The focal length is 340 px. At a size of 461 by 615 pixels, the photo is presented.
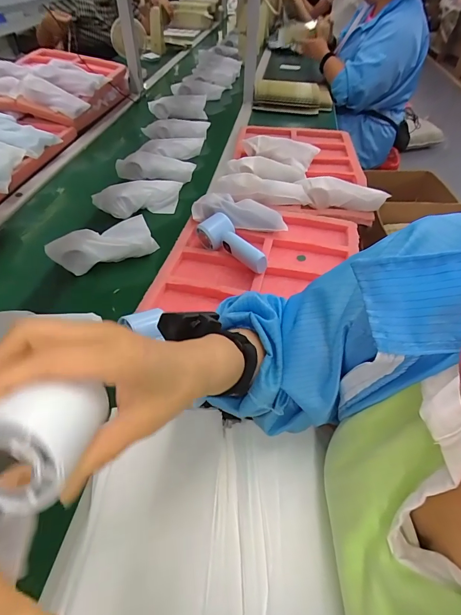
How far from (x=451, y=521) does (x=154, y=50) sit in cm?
218.0

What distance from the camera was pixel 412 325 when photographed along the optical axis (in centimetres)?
22.3

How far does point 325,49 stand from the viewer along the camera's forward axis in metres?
1.35

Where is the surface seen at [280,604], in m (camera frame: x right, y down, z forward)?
(0.044, 0.263, 0.318)

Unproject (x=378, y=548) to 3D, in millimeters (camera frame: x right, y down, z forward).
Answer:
(104, 168, 249)

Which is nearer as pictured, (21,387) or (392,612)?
(21,387)

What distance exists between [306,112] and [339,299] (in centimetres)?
109.4

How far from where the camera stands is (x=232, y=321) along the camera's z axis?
37.8 cm

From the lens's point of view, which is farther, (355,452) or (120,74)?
(120,74)

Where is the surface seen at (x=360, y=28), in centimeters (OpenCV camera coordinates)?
(47.3, -101.4, 120.0)

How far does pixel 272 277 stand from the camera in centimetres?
59.6

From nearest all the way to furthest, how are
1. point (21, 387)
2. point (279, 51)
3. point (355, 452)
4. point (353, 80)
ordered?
1. point (21, 387)
2. point (355, 452)
3. point (353, 80)
4. point (279, 51)

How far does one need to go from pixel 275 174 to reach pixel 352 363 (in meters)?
0.59

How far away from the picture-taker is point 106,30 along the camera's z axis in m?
1.65

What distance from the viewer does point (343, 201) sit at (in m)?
0.72

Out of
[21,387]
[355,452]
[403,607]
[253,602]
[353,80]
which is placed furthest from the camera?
[353,80]

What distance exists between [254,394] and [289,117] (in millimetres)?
1126

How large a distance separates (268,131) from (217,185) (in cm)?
43.0

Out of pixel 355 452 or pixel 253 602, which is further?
pixel 253 602

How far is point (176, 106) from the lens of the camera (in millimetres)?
1082

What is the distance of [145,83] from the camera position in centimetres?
137.9

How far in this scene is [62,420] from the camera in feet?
0.61

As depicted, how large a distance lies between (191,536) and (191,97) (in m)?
1.20
